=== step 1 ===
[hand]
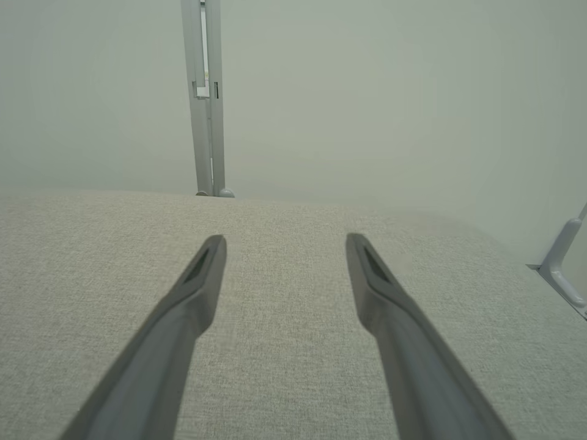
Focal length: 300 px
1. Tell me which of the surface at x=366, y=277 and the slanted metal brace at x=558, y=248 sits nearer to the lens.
surface at x=366, y=277
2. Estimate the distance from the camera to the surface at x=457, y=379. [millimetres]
62
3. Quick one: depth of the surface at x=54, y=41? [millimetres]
534
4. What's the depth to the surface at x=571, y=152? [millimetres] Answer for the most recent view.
732
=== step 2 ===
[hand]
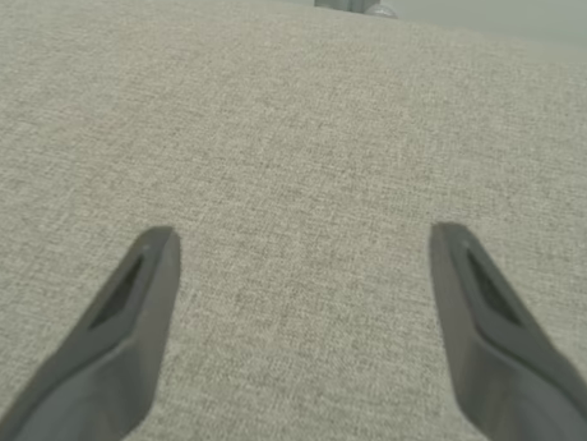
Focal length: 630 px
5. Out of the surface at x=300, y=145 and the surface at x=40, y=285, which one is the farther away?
surface at x=300, y=145
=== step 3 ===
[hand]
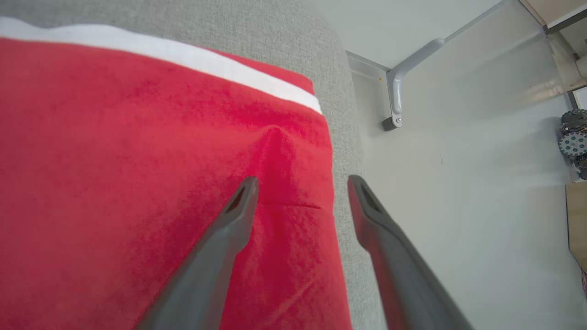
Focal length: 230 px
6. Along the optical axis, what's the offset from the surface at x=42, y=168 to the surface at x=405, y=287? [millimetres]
-24
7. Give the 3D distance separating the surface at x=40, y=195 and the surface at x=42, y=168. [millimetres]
11
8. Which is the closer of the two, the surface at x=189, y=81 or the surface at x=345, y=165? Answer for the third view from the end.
surface at x=189, y=81
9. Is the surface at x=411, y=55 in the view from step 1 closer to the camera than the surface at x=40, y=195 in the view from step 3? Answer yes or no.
No.
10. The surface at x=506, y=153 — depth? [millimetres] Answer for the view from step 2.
237
